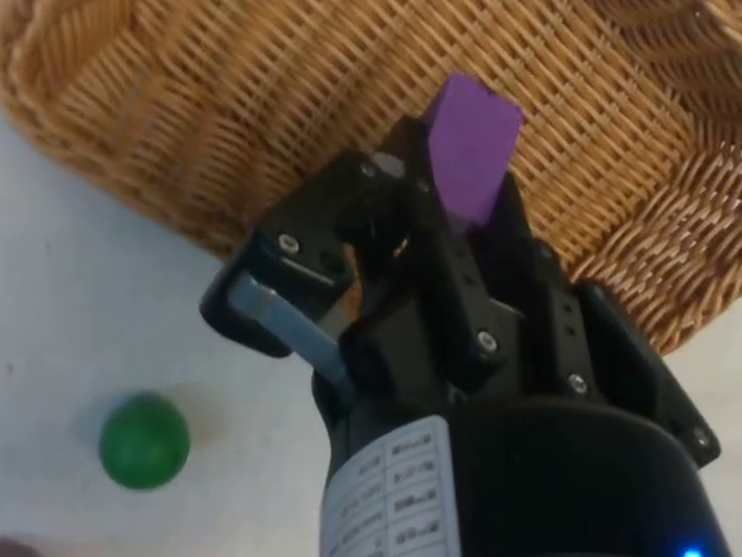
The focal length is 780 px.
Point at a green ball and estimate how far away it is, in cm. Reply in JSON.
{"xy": [145, 440], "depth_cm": 37.9}
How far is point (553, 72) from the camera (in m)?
0.340
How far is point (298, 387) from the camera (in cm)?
41.8
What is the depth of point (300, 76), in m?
0.320
